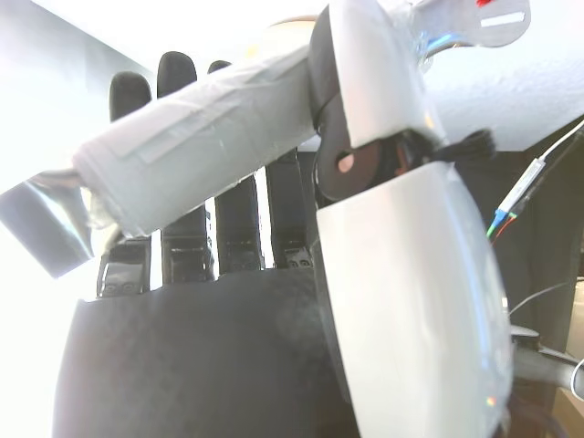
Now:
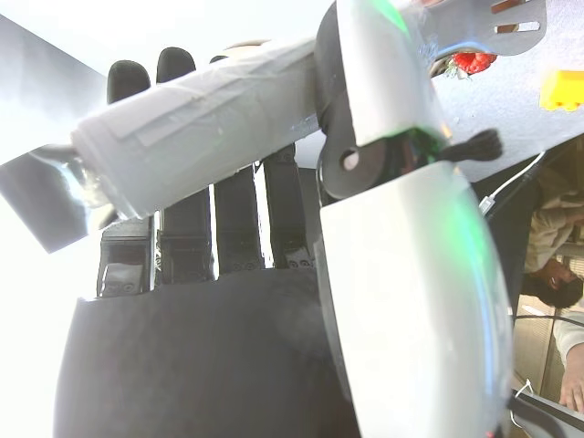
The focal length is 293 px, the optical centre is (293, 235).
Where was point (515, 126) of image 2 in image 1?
[562, 79]
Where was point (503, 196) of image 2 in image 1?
[553, 157]
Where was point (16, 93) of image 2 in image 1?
[78, 89]
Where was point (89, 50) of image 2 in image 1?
[138, 44]
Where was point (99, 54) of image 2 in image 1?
[146, 47]
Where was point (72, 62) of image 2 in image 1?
[123, 58]
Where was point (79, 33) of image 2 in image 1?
[130, 27]
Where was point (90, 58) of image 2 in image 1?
[139, 53]
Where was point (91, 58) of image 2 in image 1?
[140, 52]
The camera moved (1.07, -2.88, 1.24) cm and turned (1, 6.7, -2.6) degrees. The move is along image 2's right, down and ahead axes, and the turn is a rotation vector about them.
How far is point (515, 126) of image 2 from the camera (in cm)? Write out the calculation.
Same point in image 1: (562, 79)
Lens distortion: too large to triangulate
Estimated depth ≈ 34.3 cm
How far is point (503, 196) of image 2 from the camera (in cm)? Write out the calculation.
Same point in image 1: (553, 157)
Lens distortion: too large to triangulate
Estimated depth ≈ 42.5 cm
